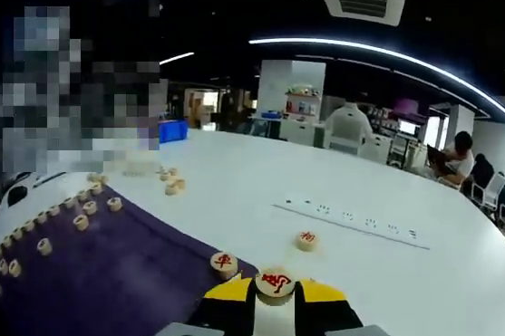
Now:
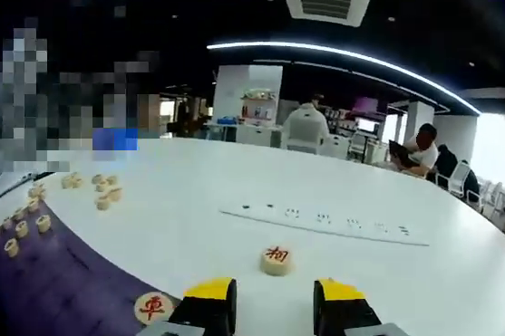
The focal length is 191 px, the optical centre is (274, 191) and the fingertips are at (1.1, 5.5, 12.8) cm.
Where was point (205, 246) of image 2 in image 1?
[255, 227]
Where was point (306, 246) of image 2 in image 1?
[330, 235]
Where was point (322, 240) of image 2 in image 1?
[342, 232]
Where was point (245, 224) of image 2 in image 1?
[286, 213]
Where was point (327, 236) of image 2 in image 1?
[348, 230]
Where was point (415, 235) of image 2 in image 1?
[421, 239]
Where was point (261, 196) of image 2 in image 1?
[301, 191]
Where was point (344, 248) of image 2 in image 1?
[357, 240]
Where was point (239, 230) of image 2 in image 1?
[281, 218]
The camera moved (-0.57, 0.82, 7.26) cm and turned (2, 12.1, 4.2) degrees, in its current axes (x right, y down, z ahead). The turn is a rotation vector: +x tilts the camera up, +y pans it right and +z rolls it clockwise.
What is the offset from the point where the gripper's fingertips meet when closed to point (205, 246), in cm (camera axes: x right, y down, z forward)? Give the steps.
Same point in image 1: (255, 227)
Lens distortion: too large to triangulate
Estimated depth ≈ 16.5 cm
Right of the camera ≈ -6.4 cm
Down from the camera ≈ 5.2 cm
Offset = (right, down, depth) - fingertips = (-6.4, 5.2, 16.5) - (1.1, 5.5, 12.8) = (-7.5, -0.3, 3.7) cm
Is that point where the fingertips would close? no
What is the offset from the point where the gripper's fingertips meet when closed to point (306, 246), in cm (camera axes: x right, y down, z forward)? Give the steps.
Same point in image 1: (330, 235)
Lens distortion: too large to triangulate
Estimated depth ≈ 18.8 cm
Right of the camera ≈ 3.3 cm
Down from the camera ≈ 5.6 cm
Offset = (right, down, depth) - fingertips = (3.3, 5.6, 18.8) - (1.1, 5.5, 12.8) = (2.2, 0.1, 6.0) cm
Is that point where the fingertips would close? no
